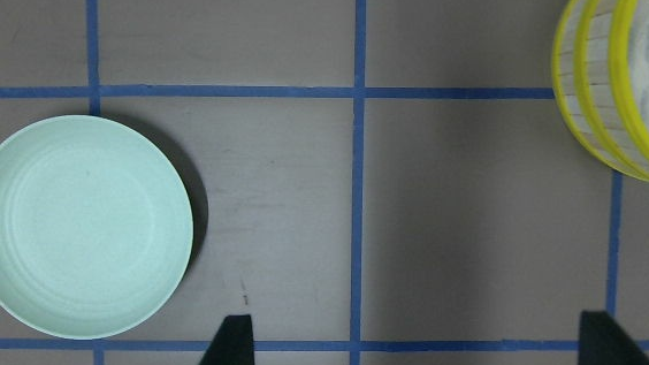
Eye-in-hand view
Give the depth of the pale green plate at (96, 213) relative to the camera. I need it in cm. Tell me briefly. The depth is 49.0 centimetres.
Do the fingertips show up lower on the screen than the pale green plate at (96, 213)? Yes.
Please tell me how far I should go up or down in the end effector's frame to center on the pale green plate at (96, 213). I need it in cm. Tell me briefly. You'd move 5.0 centimetres down.
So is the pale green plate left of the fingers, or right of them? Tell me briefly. Should be left.
